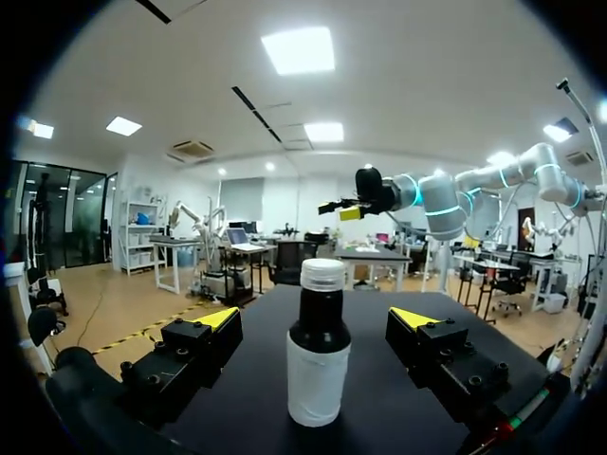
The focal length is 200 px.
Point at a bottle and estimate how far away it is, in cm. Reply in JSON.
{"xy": [319, 378], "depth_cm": 14.0}
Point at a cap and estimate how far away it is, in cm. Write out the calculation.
Location: (322, 274)
Opposite edges: (301, 273), (344, 276)
Size in pixels = sqrt((344 - 301)^2 + (276 - 273)^2) = 43 px
Physical size ≈ 3.5 cm
Depth = focal length * physical size / size in pixels = 200 * 3.5 / 43 = 16.3 cm
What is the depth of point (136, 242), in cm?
272.6
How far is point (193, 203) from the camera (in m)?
4.110
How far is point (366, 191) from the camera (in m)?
0.433
